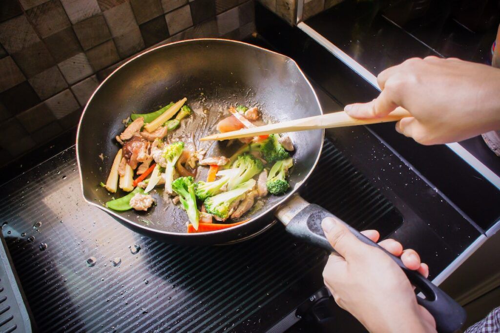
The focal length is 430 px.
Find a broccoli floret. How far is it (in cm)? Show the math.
Pixel: (226, 199)
Edges: (208, 212), (254, 180)
Span in the image = √((254 - 208)² + (212 - 180)²) = 56 px
True span ≈ 6.0 cm
Depth = focal length · true span / span in the image = 430 · 6.0 / 56 = 46.1 cm
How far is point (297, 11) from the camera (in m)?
0.550
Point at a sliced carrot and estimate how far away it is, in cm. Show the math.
Pixel: (211, 227)
Edges: (187, 229), (247, 220)
Span in the image = √((247 - 187)² + (229 - 220)²) = 61 px
True span ≈ 6.3 cm
Depth = focal length · true span / span in the image = 430 · 6.3 / 61 = 44.4 cm
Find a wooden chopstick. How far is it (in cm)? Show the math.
Pixel: (309, 124)
Edges: (199, 139), (408, 113)
Span in the image = √((408 - 199)² + (139 - 113)²) = 211 px
True span ≈ 19.5 cm
Depth = focal length · true span / span in the image = 430 · 19.5 / 211 = 39.7 cm
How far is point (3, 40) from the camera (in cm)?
43.2
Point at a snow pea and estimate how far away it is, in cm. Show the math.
Pixel: (151, 114)
Edges: (132, 120), (173, 104)
Span in the image = √((173 - 132)² + (120 - 104)²) = 44 px
True span ≈ 5.3 cm
Depth = focal length · true span / span in the image = 430 · 5.3 / 44 = 51.8 cm
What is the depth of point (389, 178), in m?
0.498
